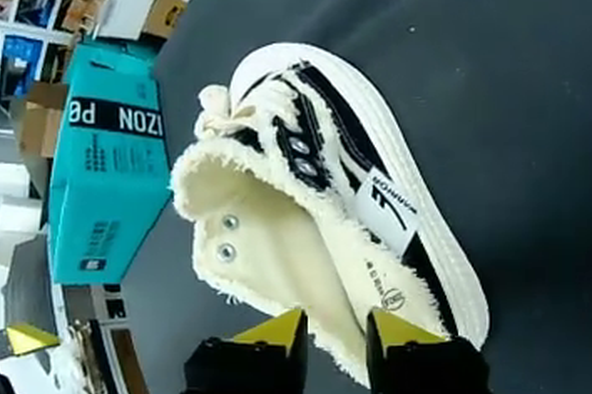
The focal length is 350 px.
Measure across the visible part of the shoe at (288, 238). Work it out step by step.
True size ≈ 13.0 cm
Edge pixels: (206, 282), (417, 172)
Apparent size = √((417 − 206)² + (282 − 172)²) = 238 px
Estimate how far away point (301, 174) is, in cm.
14.1
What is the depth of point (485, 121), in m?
0.184
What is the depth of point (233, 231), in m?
0.188
